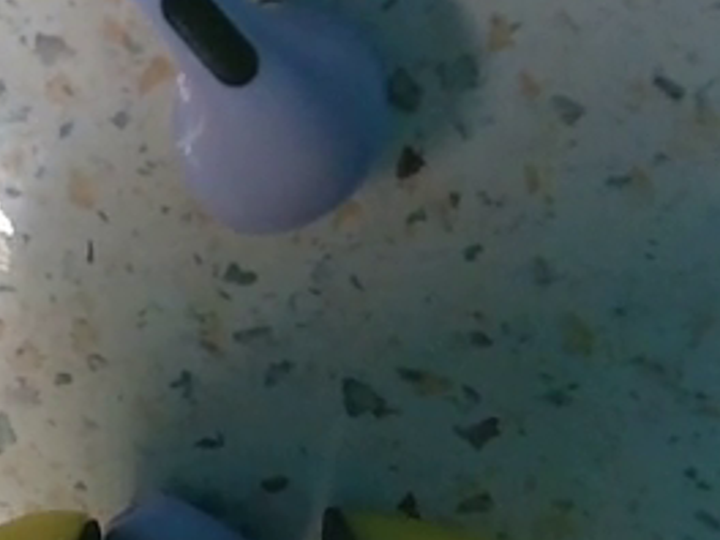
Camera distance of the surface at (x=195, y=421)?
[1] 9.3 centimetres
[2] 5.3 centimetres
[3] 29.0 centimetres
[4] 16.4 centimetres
[1]

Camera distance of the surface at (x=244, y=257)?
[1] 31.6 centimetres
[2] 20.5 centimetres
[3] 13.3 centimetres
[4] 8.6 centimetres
[4]

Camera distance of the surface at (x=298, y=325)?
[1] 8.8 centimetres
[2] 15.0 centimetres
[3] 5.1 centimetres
[1]

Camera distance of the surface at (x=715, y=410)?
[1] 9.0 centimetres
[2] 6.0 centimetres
[1]

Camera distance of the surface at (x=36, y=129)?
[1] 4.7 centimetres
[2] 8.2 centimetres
[2]

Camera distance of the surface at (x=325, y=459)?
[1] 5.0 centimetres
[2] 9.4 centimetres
[2]

